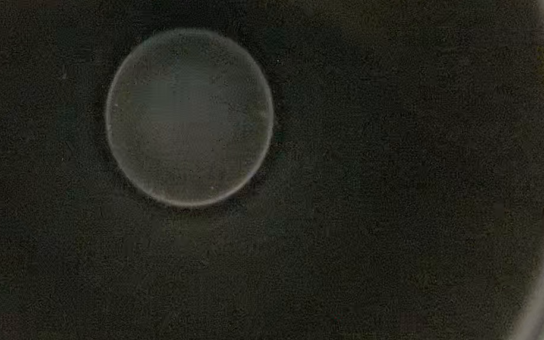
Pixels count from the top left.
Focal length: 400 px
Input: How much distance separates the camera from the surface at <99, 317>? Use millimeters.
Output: 76mm
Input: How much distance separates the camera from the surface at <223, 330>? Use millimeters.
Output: 86mm
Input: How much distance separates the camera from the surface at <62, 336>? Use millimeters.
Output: 66mm
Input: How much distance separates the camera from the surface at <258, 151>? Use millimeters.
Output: 140mm
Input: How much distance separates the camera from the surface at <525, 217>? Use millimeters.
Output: 61mm
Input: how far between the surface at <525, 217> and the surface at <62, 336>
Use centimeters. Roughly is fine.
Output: 7cm
